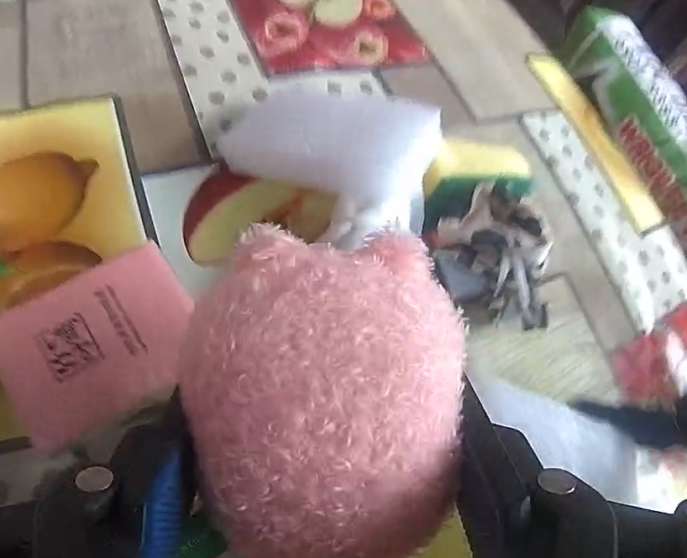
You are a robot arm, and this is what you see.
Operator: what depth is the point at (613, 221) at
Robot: 30.7 centimeters from the camera.
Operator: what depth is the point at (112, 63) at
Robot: 24.3 centimeters from the camera.
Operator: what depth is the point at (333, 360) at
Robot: 9.0 centimeters from the camera.
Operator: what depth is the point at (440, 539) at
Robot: 18.8 centimeters from the camera.
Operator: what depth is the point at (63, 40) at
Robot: 23.8 centimeters from the camera.
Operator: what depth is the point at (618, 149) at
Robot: 34.5 centimeters from the camera.
